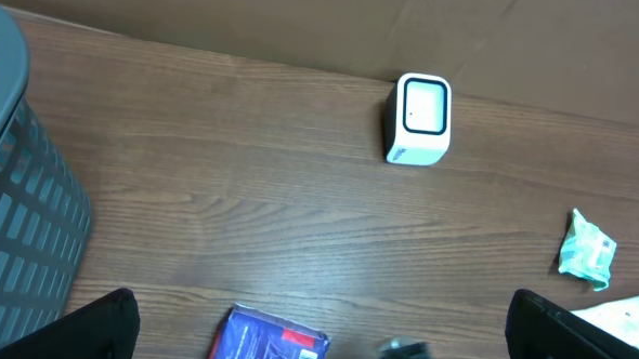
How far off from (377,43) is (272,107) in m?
0.197

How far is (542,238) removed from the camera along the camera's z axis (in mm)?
579

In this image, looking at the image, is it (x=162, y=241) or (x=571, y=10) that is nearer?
(x=162, y=241)

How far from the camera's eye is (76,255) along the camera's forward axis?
39.4 centimetres

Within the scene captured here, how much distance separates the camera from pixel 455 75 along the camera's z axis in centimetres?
62.3

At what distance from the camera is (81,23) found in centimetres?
55.4

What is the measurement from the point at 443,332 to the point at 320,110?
38.2cm

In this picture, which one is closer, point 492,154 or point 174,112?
point 174,112

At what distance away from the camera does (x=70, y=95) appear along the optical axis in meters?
0.504

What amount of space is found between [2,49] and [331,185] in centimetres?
39.5

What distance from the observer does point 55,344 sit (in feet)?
0.216

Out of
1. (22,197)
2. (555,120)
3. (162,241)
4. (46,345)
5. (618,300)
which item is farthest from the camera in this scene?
(555,120)

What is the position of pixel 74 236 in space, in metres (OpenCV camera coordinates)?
(-0.270, 0.062, 0.380)

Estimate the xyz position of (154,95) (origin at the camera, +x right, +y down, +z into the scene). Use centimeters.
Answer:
(-25.1, -12.7, 53.2)

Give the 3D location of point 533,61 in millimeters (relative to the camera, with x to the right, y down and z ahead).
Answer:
(354, -197, 583)

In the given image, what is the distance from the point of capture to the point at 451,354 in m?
0.476

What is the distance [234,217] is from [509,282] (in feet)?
1.399

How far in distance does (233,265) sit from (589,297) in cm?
55.8

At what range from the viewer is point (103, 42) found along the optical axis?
1.799 ft

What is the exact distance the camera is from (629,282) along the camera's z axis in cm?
58.3

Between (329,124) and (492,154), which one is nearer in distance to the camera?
(329,124)

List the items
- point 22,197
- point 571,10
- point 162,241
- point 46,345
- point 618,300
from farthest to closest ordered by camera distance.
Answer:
point 618,300, point 571,10, point 162,241, point 22,197, point 46,345

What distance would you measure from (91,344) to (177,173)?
1.464 ft
